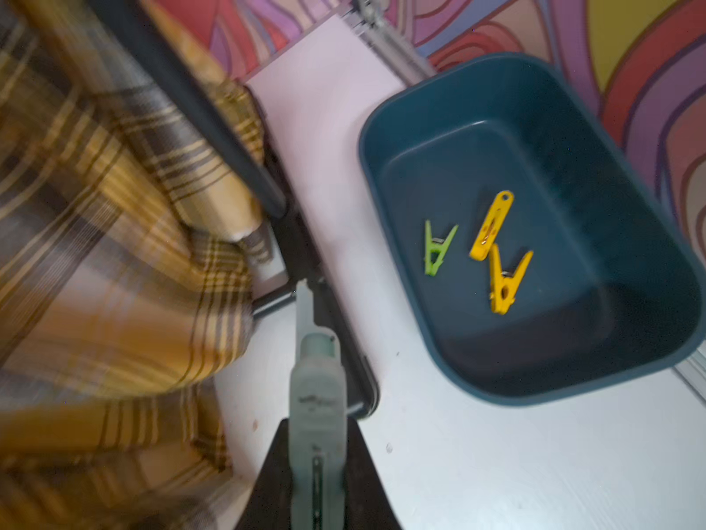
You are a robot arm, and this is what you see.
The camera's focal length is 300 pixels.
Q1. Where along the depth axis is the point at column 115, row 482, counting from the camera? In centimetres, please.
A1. Around 19.3 centimeters

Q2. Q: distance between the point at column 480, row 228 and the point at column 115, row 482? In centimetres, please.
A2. Around 34.8 centimeters

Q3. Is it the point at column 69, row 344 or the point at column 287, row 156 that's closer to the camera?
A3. The point at column 69, row 344

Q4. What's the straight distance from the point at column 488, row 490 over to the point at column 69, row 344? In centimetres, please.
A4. Around 31.4 centimeters

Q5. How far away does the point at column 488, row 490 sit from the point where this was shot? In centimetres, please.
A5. Around 24.1 centimeters

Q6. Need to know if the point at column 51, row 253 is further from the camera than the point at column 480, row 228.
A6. No

